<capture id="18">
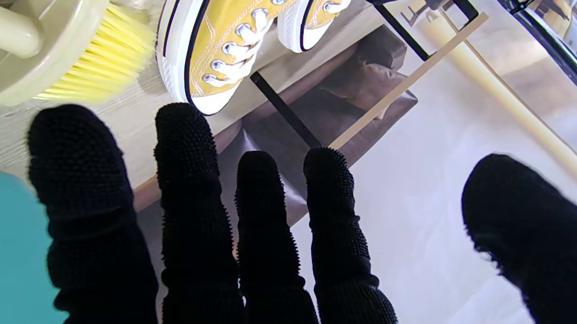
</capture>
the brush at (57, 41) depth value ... 150 millimeters.
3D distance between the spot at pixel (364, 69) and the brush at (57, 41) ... 694 millimeters.
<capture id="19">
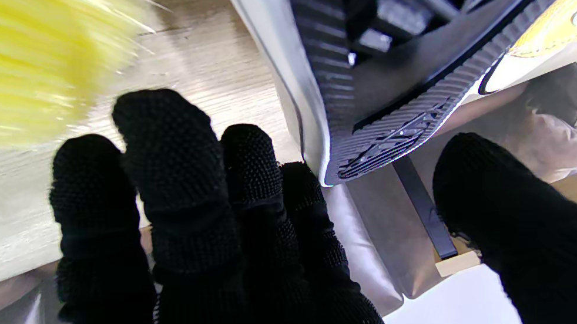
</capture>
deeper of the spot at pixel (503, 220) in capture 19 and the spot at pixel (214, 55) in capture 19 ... The spot at pixel (214, 55) in capture 19.
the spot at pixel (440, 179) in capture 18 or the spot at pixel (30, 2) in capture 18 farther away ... The spot at pixel (440, 179) in capture 18.
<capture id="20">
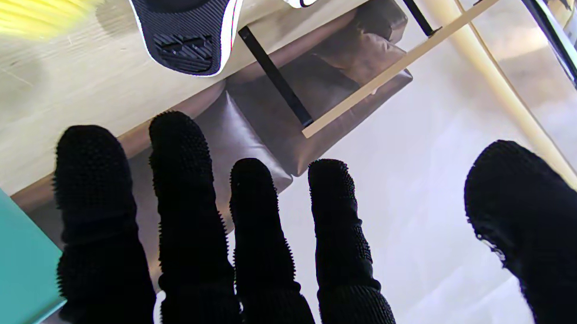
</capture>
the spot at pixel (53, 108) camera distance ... 280 millimeters.
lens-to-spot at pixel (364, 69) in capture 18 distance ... 765 millimeters.
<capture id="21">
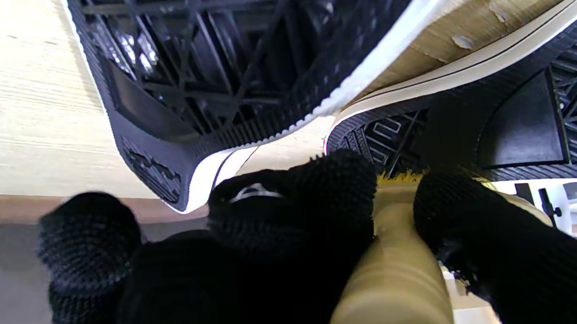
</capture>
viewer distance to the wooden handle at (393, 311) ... 58 millimeters.
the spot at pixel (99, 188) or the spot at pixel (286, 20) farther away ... The spot at pixel (99, 188).
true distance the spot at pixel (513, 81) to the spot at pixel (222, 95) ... 140 millimeters.
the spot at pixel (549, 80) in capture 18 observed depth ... 957 millimeters.
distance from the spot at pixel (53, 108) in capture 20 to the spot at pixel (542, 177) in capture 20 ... 344 millimeters.
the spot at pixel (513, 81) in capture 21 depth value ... 155 millimeters.
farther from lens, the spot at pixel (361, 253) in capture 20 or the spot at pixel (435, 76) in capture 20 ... The spot at pixel (435, 76) in capture 20.
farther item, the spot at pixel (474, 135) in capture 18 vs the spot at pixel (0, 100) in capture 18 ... The spot at pixel (474, 135) in capture 18.
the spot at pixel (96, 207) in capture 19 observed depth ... 81 millimeters.
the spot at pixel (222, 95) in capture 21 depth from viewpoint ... 86 millimeters.
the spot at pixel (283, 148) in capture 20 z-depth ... 599 millimeters.
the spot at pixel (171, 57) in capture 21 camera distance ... 83 millimeters.
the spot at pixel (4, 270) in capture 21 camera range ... 353 millimeters.
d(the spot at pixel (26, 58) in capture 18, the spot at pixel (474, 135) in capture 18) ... 886 millimeters.
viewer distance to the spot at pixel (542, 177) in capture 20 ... 69 millimeters.
